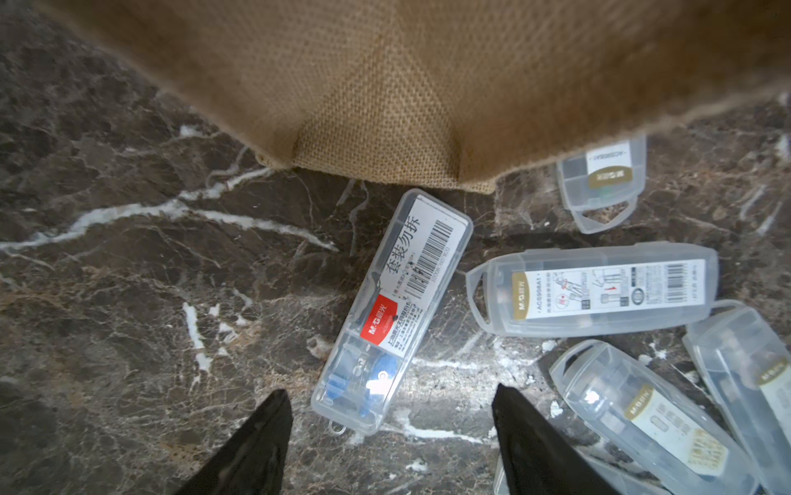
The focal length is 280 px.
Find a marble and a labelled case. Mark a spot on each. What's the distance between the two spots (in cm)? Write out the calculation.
Marble: at (185, 263), depth ≈ 15.6 cm
Labelled case: at (427, 236), depth ≈ 14.3 cm
Difference across the image ≈ 13.5 cm
Depth difference = 15.6 - 14.3 = 1.3 cm
Straight-line distance = sqrt(difference across the image^2 + depth difference^2) = sqrt(13.5^2 + 1.3^2) = 13.6 cm
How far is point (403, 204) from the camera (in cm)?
14.4
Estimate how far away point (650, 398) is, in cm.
15.7
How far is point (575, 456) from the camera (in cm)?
6.6
